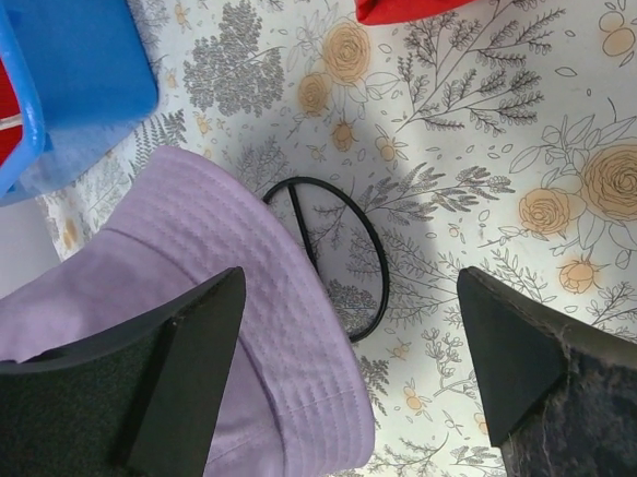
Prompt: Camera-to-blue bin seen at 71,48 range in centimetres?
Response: 35.2 centimetres.

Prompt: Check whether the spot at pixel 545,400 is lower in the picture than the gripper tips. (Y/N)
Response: Y.

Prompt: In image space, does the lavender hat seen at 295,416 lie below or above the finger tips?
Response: Below.

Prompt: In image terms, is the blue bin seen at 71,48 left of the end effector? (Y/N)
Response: Y.

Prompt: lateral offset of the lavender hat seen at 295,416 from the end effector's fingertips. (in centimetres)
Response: Left 2.7 centimetres.

